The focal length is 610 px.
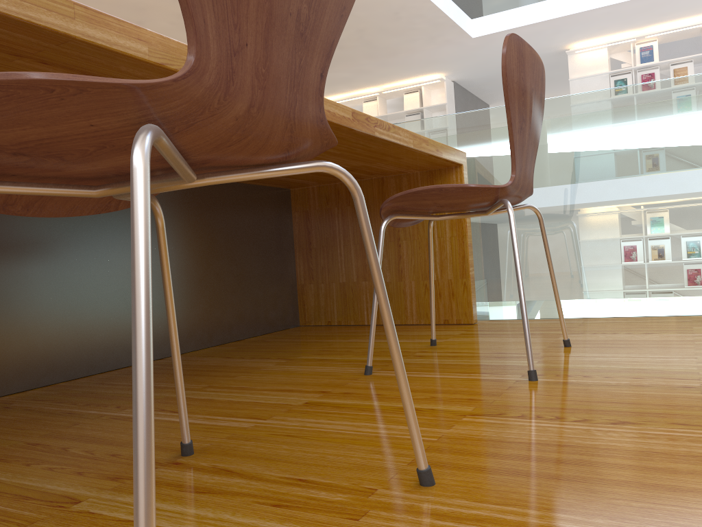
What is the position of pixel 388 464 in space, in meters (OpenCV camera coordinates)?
(0.05, 0.25, 0.76)

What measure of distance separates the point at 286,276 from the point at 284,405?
1.32 meters

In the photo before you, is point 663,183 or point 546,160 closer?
point 663,183

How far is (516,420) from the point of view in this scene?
0.91 meters

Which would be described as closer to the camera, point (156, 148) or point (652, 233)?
point (156, 148)

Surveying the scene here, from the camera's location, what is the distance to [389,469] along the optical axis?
2.44 ft

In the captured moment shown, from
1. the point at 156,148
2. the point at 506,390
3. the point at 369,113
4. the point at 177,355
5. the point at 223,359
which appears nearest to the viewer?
the point at 156,148

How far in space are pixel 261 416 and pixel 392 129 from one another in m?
0.88

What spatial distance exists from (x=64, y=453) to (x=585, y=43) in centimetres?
813

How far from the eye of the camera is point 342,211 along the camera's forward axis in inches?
92.7

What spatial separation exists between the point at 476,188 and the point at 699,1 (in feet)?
22.5

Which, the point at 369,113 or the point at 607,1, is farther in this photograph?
the point at 369,113

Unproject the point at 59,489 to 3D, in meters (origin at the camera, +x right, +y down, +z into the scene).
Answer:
(-0.36, 0.28, 0.75)

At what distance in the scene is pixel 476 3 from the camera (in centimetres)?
723

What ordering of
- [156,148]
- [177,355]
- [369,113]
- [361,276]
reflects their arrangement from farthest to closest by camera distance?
[369,113] → [361,276] → [177,355] → [156,148]

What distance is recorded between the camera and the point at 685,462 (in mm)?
698

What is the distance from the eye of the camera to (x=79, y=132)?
0.44m

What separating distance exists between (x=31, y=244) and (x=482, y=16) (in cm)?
670

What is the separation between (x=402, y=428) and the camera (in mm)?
913

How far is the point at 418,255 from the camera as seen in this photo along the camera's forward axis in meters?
2.21

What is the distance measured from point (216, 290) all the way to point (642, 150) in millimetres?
1480

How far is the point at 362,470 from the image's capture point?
29.3 inches

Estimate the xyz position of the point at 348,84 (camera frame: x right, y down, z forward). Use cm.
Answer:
(-3, -256, 869)
